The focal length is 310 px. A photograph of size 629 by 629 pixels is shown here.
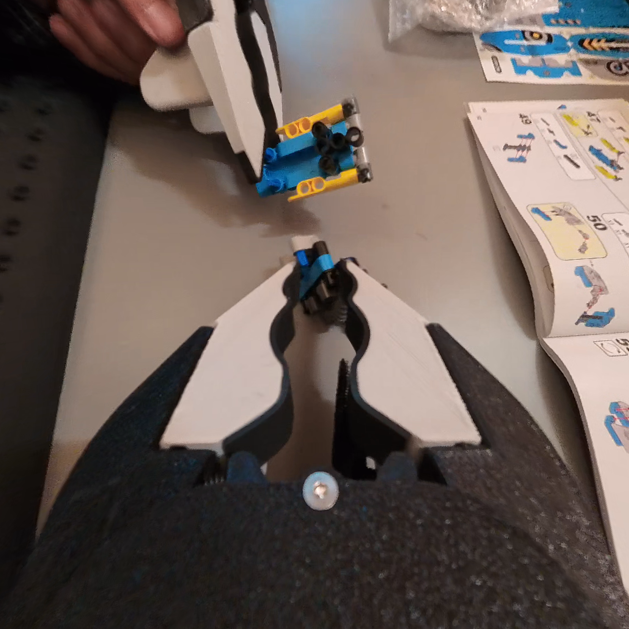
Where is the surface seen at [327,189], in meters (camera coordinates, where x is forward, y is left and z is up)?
(0.153, -0.007, 0.065)

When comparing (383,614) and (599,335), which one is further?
(599,335)

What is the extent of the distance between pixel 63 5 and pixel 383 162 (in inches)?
7.79

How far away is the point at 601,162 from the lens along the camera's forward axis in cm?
19.7

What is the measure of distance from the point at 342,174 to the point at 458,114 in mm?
146

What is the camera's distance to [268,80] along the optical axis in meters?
0.167

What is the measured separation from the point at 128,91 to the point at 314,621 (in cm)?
30.6

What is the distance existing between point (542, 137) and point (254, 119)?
20.6 centimetres

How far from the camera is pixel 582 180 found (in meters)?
0.190

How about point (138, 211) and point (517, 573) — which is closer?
point (517, 573)

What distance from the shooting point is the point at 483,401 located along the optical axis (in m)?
0.071

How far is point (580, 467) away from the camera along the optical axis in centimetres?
15.6

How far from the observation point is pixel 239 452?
68mm

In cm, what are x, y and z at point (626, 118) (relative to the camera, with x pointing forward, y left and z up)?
(21.5, -23.8, 15.0)

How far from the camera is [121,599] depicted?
0.044m

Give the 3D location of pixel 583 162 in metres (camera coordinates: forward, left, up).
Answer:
(0.197, -0.185, 0.105)

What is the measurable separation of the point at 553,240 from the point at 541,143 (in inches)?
3.62

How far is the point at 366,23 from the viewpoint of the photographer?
0.248 m

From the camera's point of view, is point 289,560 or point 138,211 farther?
point 138,211

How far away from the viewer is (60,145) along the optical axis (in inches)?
7.20

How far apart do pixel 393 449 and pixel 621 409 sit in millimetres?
159
